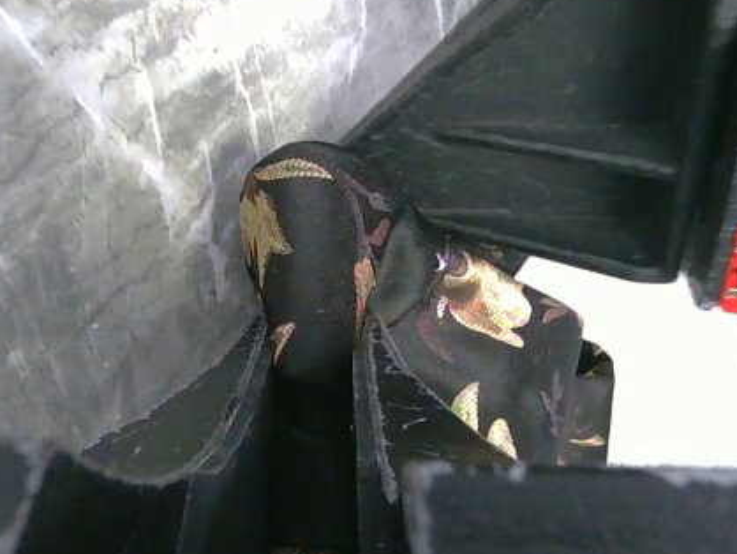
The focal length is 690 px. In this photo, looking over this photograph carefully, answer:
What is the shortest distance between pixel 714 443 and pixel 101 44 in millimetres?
378

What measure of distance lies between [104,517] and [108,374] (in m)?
0.097

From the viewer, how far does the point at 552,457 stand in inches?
6.98

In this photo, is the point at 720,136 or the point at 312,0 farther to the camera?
the point at 312,0

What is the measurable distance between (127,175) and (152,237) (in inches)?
0.53

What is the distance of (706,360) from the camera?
37.3 cm

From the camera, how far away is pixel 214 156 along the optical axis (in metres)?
0.150

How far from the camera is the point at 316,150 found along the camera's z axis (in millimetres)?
135

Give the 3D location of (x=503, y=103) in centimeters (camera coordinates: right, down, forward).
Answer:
(2.7, -3.4, 13.6)

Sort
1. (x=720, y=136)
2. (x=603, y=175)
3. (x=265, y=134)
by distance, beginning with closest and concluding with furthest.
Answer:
(x=720, y=136) → (x=603, y=175) → (x=265, y=134)

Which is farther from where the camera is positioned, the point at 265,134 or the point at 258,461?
the point at 265,134

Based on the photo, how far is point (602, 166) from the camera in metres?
0.139

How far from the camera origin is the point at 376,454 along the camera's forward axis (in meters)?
0.077

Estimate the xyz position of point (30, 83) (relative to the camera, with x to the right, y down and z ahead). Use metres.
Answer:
(-0.061, -0.035, 0.122)

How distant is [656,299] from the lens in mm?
324

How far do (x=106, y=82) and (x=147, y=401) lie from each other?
65mm

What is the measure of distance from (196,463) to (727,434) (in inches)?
15.85

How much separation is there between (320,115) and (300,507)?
9.8 centimetres

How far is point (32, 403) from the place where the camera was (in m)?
0.125

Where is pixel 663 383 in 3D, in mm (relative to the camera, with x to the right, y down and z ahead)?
(140, 51, 333)

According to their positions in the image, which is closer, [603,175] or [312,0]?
[603,175]

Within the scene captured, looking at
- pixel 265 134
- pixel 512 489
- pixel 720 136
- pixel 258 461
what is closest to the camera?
pixel 512 489

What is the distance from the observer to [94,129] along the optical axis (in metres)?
0.131
